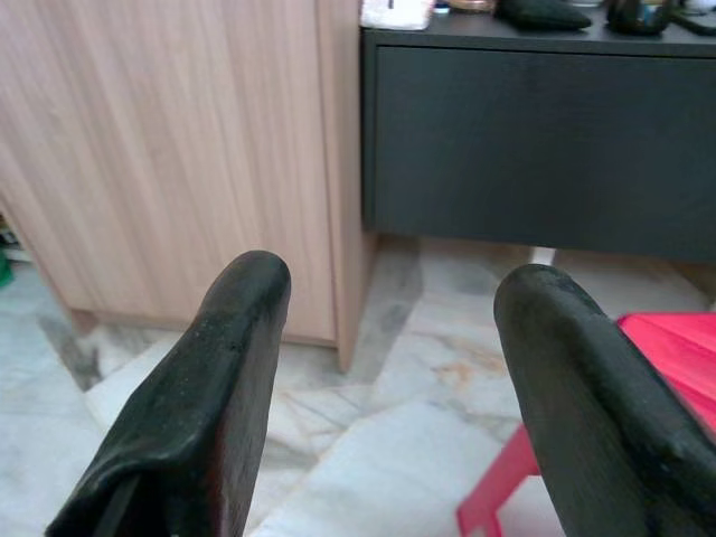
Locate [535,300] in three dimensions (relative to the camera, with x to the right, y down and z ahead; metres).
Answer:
(0.034, 0.006, 0.089)

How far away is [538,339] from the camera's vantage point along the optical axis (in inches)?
3.35

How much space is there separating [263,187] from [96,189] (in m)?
0.27

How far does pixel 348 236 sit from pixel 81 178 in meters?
0.42

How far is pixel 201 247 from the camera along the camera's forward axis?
2.424 feet

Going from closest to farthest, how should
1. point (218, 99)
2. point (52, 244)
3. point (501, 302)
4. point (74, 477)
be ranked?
1. point (501, 302)
2. point (218, 99)
3. point (74, 477)
4. point (52, 244)

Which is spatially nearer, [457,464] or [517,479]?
[517,479]

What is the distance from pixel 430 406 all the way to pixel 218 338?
80.8 cm

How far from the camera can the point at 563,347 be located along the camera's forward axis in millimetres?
75

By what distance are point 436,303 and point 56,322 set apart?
834mm

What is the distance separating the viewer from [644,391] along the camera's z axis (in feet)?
0.20

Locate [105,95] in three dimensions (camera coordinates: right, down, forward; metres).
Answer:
(-0.336, -0.228, 0.595)

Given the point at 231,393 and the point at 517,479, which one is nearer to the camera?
the point at 231,393

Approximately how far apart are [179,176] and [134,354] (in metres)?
0.44

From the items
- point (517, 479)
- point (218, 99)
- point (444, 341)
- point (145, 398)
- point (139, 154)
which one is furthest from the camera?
point (444, 341)

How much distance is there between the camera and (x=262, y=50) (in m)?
0.53

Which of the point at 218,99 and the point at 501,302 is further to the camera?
the point at 218,99

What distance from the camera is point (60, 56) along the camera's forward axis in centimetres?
57.1

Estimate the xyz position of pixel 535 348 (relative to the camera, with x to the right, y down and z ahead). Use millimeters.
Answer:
(33, 15, 87)

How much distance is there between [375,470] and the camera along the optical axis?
73.5cm

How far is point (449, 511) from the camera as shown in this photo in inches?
26.91

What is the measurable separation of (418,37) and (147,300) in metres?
0.65

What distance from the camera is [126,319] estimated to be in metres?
0.92
